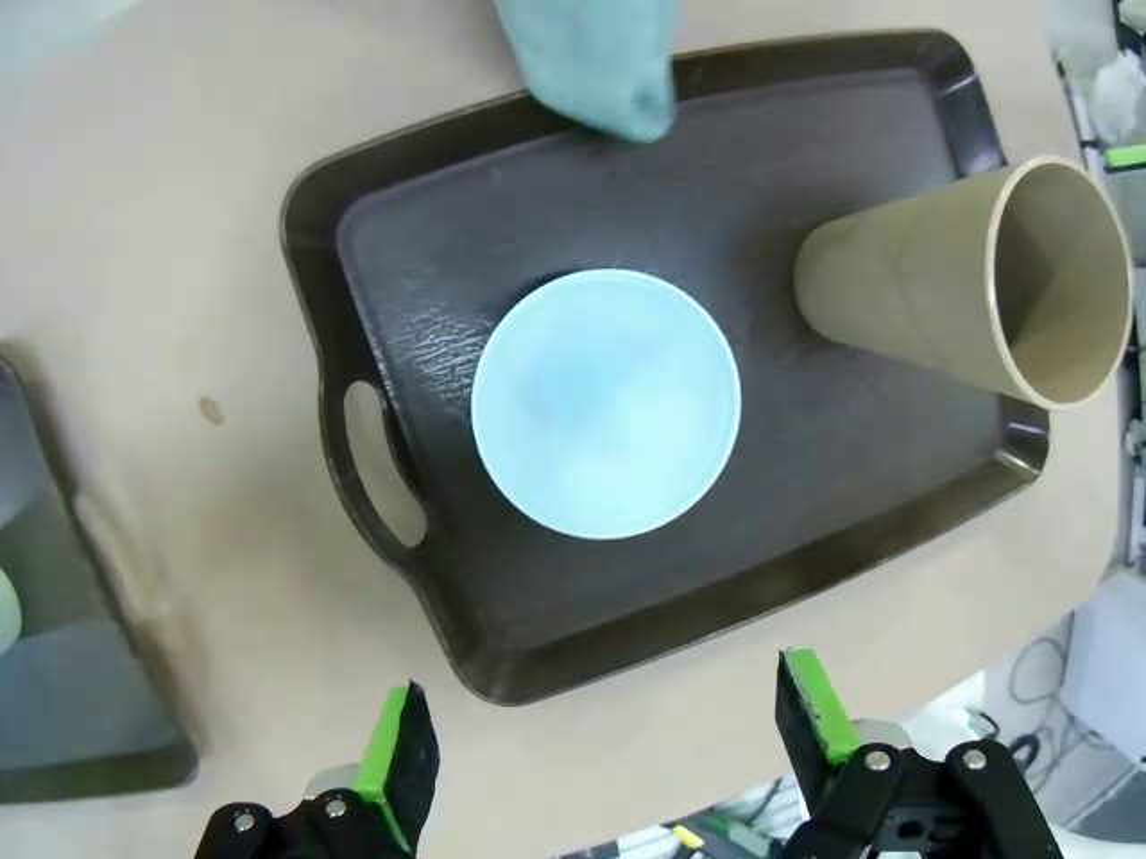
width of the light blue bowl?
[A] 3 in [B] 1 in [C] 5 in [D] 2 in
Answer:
C
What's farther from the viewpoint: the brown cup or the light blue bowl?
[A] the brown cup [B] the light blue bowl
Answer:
B
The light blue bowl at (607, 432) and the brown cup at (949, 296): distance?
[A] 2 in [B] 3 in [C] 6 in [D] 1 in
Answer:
C
